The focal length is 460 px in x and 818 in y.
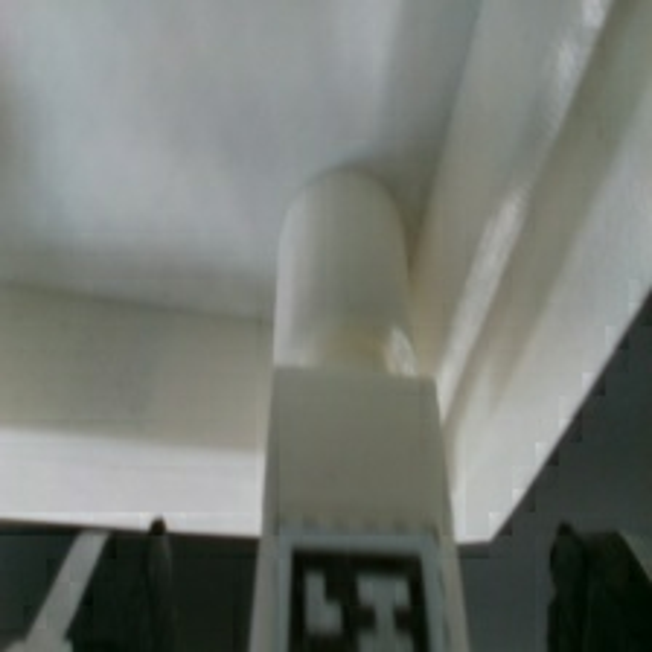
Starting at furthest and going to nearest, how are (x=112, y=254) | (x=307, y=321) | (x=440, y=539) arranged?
(x=112, y=254) → (x=307, y=321) → (x=440, y=539)

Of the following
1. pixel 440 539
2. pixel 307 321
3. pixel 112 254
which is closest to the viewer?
pixel 440 539

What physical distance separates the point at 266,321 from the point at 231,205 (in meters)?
0.02

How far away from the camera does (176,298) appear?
0.12 meters

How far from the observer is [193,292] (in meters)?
0.12

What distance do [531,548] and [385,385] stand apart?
16.4 cm

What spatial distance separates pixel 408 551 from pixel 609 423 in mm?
132

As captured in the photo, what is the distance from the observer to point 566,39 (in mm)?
73

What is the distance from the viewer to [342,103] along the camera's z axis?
4.00 inches

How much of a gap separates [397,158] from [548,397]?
47 mm

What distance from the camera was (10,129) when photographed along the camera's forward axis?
10.0 centimetres

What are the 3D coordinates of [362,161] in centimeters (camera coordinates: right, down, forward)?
(0.7, -2.1, 10.8)

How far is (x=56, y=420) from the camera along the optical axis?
0.10 meters

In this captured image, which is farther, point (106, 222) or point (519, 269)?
point (106, 222)

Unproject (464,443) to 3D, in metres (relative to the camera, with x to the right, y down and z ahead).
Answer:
(0.034, 0.018, 0.117)

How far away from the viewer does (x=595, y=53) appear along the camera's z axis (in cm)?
7.3

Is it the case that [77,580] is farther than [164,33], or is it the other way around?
[164,33]

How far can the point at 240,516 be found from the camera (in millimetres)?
125

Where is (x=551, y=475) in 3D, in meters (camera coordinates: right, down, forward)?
(0.088, 0.035, 0.183)

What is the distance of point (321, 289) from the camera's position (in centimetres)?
9.3

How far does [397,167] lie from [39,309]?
9.0 cm

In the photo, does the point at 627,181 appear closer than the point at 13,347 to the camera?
Yes

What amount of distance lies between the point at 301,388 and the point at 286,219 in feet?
0.12
